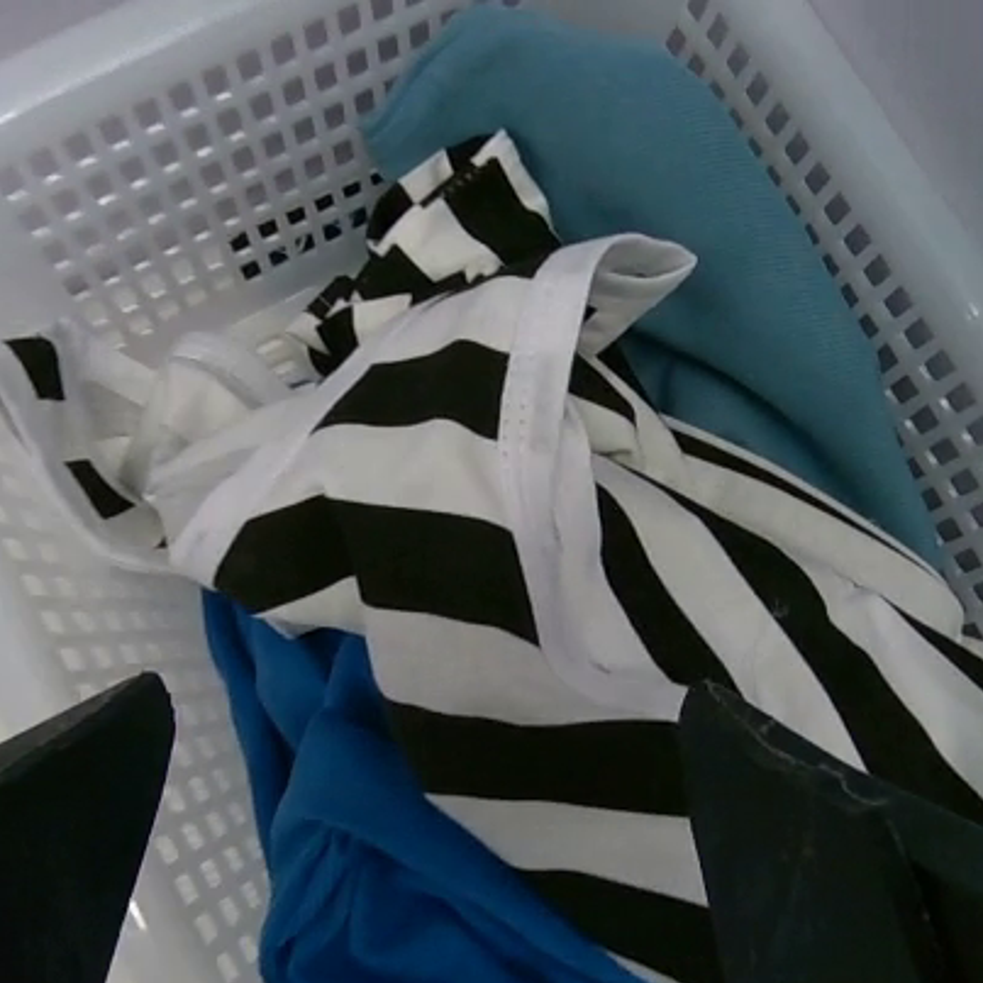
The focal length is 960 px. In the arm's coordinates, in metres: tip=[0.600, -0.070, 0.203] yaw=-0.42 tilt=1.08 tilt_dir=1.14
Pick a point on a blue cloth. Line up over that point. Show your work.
Blue cloth: pixel (757, 354)
Going straight down, the gripper lands at: (424, 723)
Error right in the image: about 0.093 m
Error up in the image: about 0.111 m
Image right, in the arm's axes = (cos(yaw), sin(yaw)) = (cos(-0.42), sin(-0.42)) = (0.913, -0.408)
Image up, in the arm's axes = (-sin(yaw), cos(yaw)) = (0.408, 0.913)
Move = error right * image right + error up * image up = 0.093 * (0.913, -0.408) + 0.111 * (0.408, 0.913) = (0.130, 0.063) m
New position = tip + move = (0.600, -0.070) + (0.130, 0.063) = (0.730, -0.007) m
Distance to move = sqrt(0.130^2 + 0.063^2) = 0.144 m
Lined up before moving (within 0.02 m)? 0.144 >= 0.02, so no
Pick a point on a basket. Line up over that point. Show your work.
Basket: pixel (154, 176)
Going straight down, the gripper lands at: (424, 723)
Error right in the image: about -0.082 m
Error up in the image: about 0.162 m
Image right, in the arm's axes = (cos(yaw), sin(yaw)) = (cos(-0.42), sin(-0.42)) = (0.913, -0.408)
Image up, in the arm's axes = (-sin(yaw), cos(yaw)) = (0.408, 0.913)
Move = error right * image right + error up * image up = -0.082 * (0.913, -0.408) + 0.162 * (0.408, 0.913) = (-0.009, 0.181) m
New position = tip + move = (0.600, -0.070) + (-0.009, 0.181) = (0.591, 0.111) m
Distance to move = sqrt((-0.009)^2 + 0.181^2) = 0.181 m
Lined up before moving (within 0.02 m)? 0.181 >= 0.02, so no
